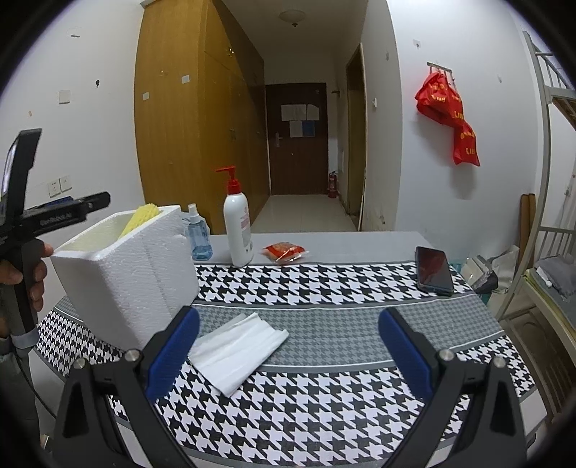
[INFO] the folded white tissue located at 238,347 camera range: 258 millimeters
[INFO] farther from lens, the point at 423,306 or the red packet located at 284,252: the red packet located at 284,252
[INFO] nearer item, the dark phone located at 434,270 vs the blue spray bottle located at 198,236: the dark phone
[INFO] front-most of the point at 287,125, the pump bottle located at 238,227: the pump bottle located at 238,227
